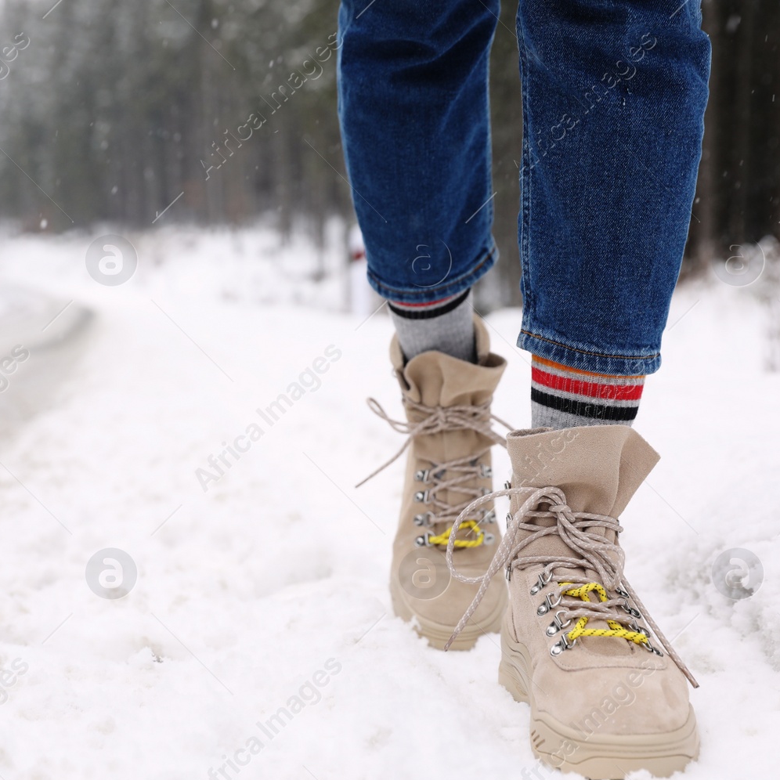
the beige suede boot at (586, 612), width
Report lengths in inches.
4.5 inches
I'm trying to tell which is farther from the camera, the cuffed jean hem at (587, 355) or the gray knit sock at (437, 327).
the gray knit sock
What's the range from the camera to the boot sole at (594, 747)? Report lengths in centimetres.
45.2 centimetres
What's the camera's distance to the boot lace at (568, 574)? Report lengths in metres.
0.520 metres
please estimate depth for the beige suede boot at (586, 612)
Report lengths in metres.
0.502 metres
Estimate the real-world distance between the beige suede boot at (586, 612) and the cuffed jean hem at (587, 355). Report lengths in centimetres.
15.8 centimetres
